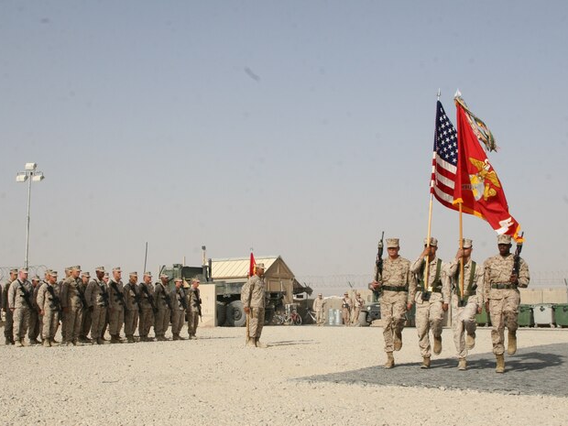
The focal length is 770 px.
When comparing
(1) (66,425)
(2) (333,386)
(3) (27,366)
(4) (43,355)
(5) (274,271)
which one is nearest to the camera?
(1) (66,425)

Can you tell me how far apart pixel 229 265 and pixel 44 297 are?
19494 millimetres

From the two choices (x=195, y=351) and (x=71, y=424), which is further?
(x=195, y=351)

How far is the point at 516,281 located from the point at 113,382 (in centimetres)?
570

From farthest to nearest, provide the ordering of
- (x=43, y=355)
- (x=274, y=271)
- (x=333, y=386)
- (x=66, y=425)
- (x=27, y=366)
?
(x=274, y=271)
(x=43, y=355)
(x=27, y=366)
(x=333, y=386)
(x=66, y=425)

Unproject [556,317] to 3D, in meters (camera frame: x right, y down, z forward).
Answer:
(10.60, 4.06, 29.97)

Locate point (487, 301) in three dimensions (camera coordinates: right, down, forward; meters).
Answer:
(2.95, 1.29, 11.15)

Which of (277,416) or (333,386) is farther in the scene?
(333,386)

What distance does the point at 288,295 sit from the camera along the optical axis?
35.4 m

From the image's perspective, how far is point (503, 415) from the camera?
23.3ft

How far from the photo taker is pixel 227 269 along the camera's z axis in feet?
120

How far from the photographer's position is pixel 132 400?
26.8 ft

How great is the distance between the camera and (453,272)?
11552 millimetres

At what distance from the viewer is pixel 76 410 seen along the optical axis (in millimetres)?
7549

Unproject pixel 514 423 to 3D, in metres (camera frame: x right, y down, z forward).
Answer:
(2.01, 1.83, 6.71)

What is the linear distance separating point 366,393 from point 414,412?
1.36 m

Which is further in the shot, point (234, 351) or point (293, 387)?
point (234, 351)

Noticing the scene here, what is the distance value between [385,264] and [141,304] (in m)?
9.65

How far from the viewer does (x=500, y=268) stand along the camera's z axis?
11.1m

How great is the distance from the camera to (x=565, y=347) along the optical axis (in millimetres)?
16134

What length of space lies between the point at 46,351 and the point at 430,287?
8.21 metres

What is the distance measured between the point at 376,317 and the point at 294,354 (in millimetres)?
17623

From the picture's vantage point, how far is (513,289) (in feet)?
36.0
